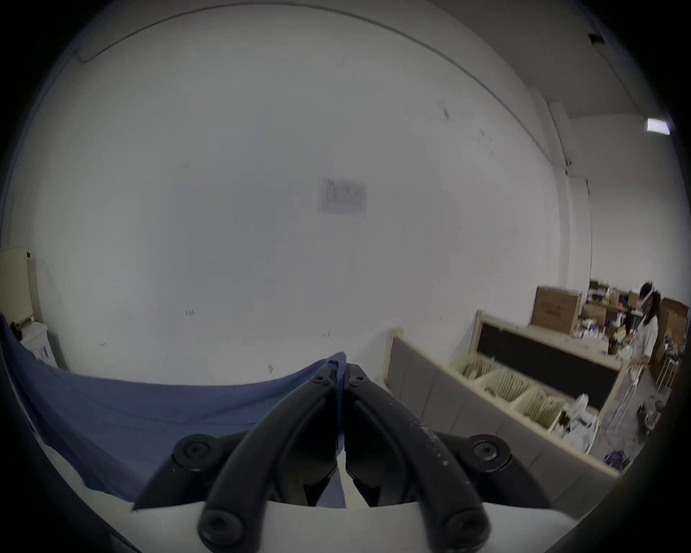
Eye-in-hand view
the spot at (257, 120) depth	26 in
depth to the spot at (459, 331)	50 in
distance the spot at (459, 331) to the spot at (203, 306)	60 in
